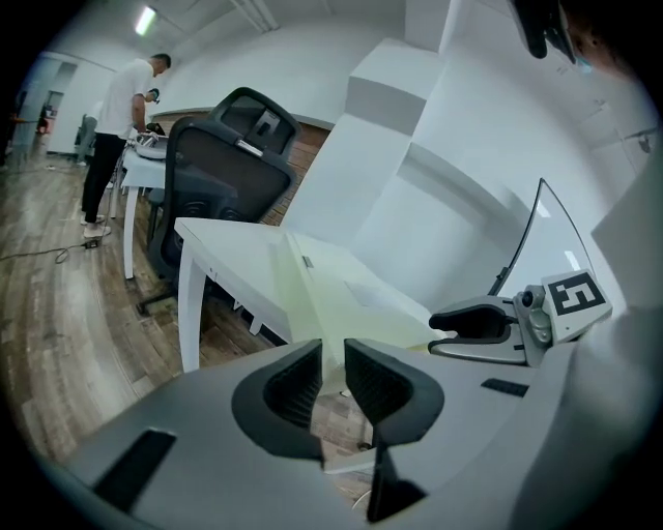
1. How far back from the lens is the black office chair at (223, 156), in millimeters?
396 mm
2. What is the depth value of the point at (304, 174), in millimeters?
966 mm
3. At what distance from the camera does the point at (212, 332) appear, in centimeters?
76.7 cm
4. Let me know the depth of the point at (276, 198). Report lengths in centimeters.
66.4 cm
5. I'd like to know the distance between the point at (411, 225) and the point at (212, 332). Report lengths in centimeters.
136.0 cm
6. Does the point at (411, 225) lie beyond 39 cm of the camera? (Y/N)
Y
